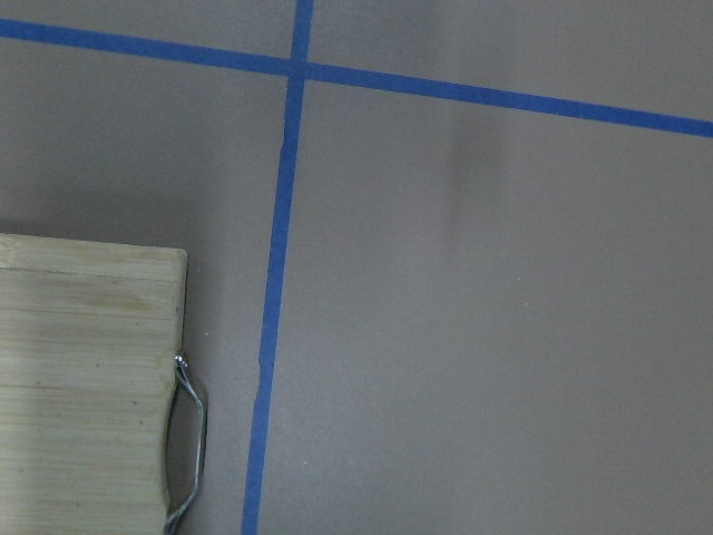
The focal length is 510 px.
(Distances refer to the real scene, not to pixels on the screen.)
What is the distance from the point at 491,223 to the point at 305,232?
12.1 centimetres

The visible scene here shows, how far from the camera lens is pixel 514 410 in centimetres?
34.7

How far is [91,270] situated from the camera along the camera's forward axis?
29.5cm

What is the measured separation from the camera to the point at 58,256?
0.29 meters

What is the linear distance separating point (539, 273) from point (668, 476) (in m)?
0.18

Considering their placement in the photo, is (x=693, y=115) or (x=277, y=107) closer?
(x=277, y=107)

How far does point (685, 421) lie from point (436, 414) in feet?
0.59

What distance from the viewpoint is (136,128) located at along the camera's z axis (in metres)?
0.31

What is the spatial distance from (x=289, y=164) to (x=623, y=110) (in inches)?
8.80

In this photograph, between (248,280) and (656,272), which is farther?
(656,272)

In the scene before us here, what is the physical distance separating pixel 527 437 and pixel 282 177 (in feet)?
0.78

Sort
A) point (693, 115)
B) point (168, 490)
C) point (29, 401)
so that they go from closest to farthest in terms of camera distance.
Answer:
point (29, 401)
point (168, 490)
point (693, 115)

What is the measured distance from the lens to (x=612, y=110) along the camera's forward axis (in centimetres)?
34.1

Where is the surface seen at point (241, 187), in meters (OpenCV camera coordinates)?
(-0.072, -0.048, 0.318)

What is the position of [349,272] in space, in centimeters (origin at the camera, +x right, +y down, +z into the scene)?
(-0.6, 0.4, 32.9)

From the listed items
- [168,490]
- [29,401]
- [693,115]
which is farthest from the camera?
[693,115]

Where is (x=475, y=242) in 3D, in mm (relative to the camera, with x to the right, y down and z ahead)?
(77, -15, 337)

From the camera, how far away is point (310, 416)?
332 millimetres

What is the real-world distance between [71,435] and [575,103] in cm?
37.4

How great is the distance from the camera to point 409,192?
330 millimetres

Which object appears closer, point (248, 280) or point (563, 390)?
point (248, 280)

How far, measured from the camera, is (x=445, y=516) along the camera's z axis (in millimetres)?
346

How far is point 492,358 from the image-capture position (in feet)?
1.13
